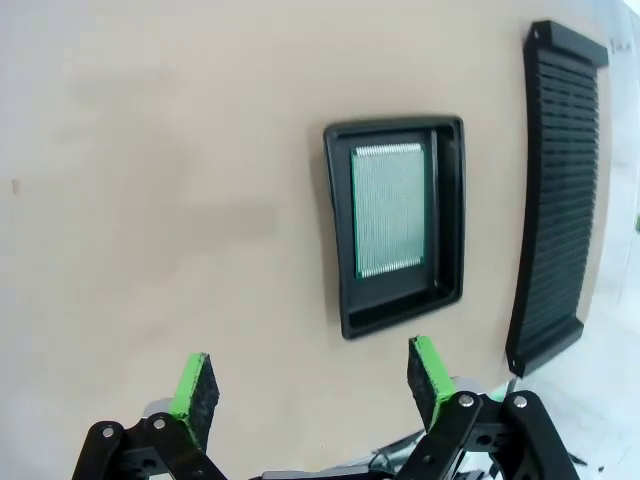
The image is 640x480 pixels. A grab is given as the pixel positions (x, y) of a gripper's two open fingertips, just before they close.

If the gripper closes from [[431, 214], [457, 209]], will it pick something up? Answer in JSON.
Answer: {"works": true}

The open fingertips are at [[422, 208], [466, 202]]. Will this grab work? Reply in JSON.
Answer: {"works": true}

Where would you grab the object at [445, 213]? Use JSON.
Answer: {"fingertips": [[380, 100], [382, 148]]}

